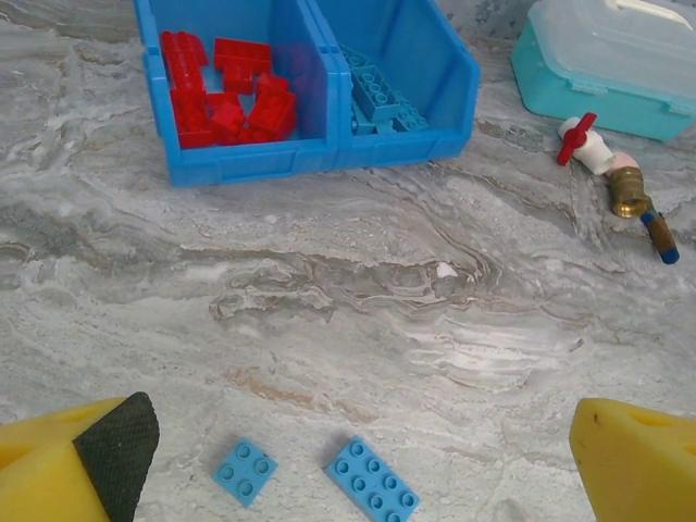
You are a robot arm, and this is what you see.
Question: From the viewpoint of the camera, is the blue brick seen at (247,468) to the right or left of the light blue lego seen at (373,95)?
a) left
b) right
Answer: a) left

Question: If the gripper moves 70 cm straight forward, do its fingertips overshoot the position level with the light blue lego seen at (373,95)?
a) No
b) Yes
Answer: b) Yes

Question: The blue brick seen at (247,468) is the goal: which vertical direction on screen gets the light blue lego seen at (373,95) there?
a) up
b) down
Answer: b) down

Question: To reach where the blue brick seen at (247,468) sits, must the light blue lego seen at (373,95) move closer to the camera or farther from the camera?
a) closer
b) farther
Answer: a) closer

